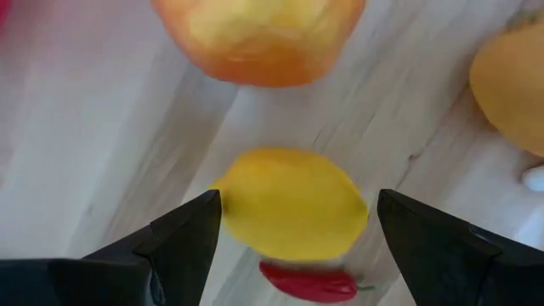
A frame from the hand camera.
- Does the red chili at 310,283 or the yellow lemon at 293,202 sit farther from the camera? Tell me briefly.
- The red chili is more distant.
- I'm trying to tell which is farther from the camera, the spot at pixel 287,102 or the spot at pixel 309,160. Tell me briefly.
- The spot at pixel 287,102 is the farther one.
- the depth at the spot at pixel 445,116? Tell me briefly.
- The camera is 14.2 cm from the spot at pixel 445,116.
- What's the distance from my viewpoint to the spot at pixel 399,37? Tell me briefly.
- It's roughly 13.4 cm from the lens.
- Work out how far the spot at pixel 316,138 is from the camera's viewpoint. Tell me briefly.
- Roughly 14.4 cm.
- Depth to the spot at pixel 14,133, please. Tell me briefly.
- 14.1 cm or so.
- At what distance from the camera does the spot at pixel 449,87 appear? Tell me briefly.
- Roughly 13.9 cm from the viewpoint.
